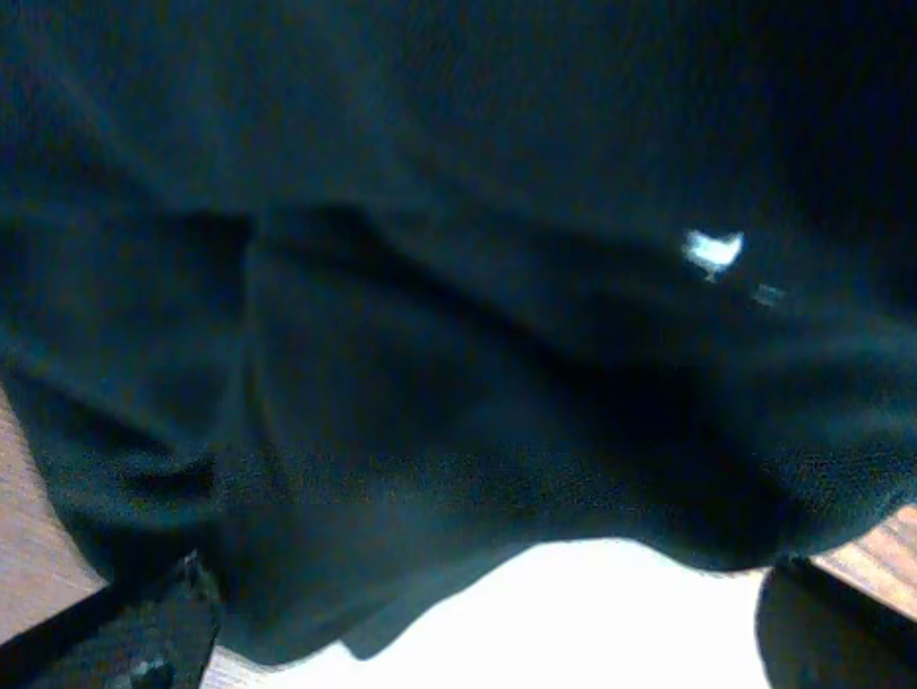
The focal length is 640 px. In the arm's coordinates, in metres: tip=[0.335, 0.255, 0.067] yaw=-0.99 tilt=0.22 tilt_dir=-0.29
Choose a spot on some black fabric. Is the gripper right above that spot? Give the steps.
Black fabric: pixel (292, 223)
Where the gripper would land: (479, 567)
Gap right in the image ≈ -0.026 m
Gap up in the image ≈ 0.051 m
Image right, in the arm's axes = (cos(yaw), sin(yaw)) = (cos(-0.99), sin(-0.99)) = (0.549, -0.836)
Image up, in the arm's axes = (-sin(yaw), cos(yaw)) = (0.836, 0.549)
Move = gap right × image right + gap up × image up = -0.026 × (0.549, -0.836) + 0.051 × (0.836, 0.549) = (0.028, 0.050) m
Goal = tip + move = (0.335, 0.255) + (0.028, 0.050) = (0.363, 0.305) m
Length of the move = √(0.028² + 0.050²) = 0.057 m
Lined up (within 0.02 m)? 0.057 ≥ 0.02, so no
